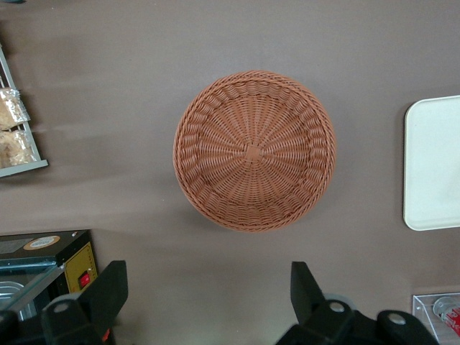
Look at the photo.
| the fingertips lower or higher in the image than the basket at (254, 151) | lower |
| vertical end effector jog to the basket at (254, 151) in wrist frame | 3.7 cm up |
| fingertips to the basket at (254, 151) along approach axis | 39.1 cm |
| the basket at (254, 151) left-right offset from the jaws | 5.9 cm to the right |
